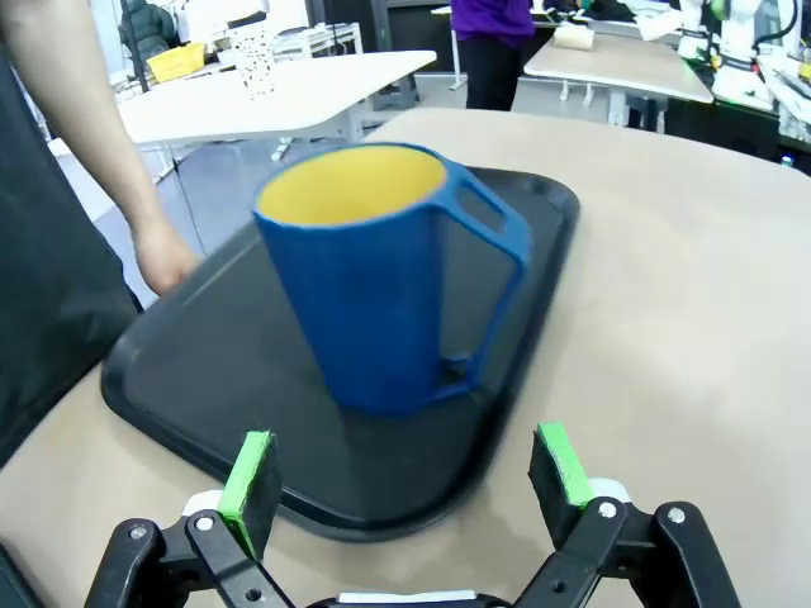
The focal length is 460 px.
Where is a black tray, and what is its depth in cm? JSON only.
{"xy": [216, 364], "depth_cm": 26.7}
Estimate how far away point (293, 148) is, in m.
3.029
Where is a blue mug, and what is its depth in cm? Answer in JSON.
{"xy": [356, 288], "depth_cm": 16.8}
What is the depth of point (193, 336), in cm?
28.9
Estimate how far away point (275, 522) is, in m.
0.191
